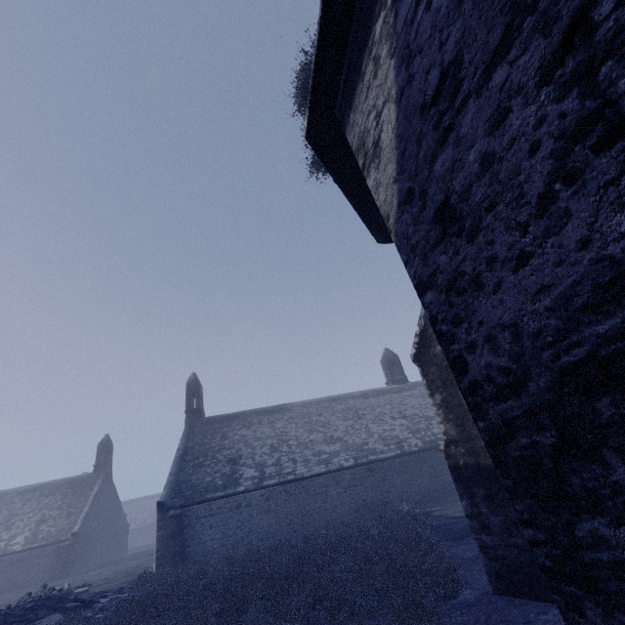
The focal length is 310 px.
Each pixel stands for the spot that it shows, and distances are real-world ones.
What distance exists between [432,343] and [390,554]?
507 centimetres

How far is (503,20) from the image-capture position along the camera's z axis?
2.11 m

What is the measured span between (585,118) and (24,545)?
1715 inches

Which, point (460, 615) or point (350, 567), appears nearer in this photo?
point (460, 615)

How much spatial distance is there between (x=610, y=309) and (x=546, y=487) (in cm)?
132

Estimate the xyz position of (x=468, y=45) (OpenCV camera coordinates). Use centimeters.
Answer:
(121, -207, 242)

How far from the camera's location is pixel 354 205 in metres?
6.80

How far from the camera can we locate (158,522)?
55.5ft

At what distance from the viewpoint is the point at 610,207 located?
5.36 ft

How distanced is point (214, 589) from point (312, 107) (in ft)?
35.3

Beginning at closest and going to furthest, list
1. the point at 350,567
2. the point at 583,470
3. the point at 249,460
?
1. the point at 583,470
2. the point at 350,567
3. the point at 249,460

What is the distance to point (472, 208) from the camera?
8.38ft

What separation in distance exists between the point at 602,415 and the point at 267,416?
2627 centimetres

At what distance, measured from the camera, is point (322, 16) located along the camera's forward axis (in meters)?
3.87

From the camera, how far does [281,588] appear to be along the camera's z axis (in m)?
6.50

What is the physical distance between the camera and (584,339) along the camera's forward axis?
1.82m

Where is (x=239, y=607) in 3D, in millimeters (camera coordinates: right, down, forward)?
(-1552, 6303, 6668)

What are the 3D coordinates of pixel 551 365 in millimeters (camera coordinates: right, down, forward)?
(1555, 347, 2035)

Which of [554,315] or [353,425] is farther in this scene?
[353,425]

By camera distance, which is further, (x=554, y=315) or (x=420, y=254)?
(x=420, y=254)

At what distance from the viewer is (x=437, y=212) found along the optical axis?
298 centimetres

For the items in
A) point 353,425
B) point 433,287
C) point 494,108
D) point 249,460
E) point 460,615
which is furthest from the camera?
point 353,425

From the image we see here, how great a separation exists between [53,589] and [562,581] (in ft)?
75.2
